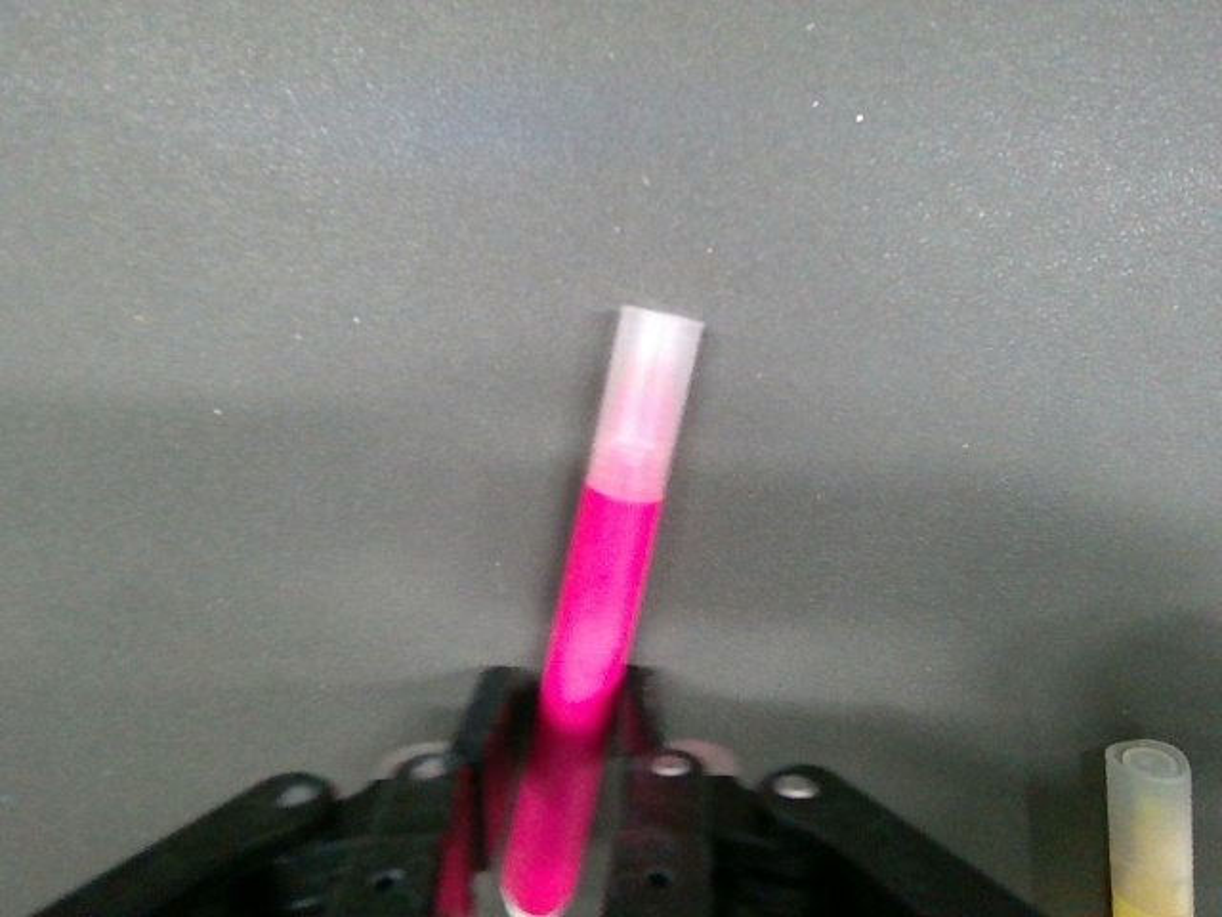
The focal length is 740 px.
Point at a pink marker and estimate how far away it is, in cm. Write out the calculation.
Location: (655, 342)
Edges: (558, 607), (634, 624)
Size in pixels = √((634 - 558)² + (624 - 607)²) = 78 px
Actual size ≈ 1.5 cm
Distance from the camera = focal length · actual size / size in pixels = 740 · 1.5 / 78 = 14.2 cm
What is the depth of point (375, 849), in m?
0.094
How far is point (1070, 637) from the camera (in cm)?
16.0
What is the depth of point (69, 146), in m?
0.136
